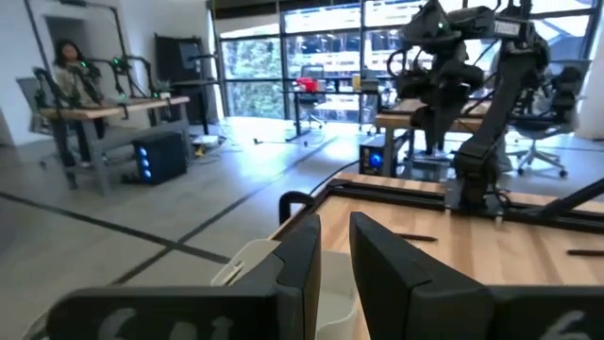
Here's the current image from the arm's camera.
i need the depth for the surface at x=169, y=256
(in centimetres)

210

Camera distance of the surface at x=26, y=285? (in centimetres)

183

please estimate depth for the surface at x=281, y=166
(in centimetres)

389

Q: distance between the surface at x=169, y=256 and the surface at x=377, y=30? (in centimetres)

423

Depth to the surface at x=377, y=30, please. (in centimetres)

461

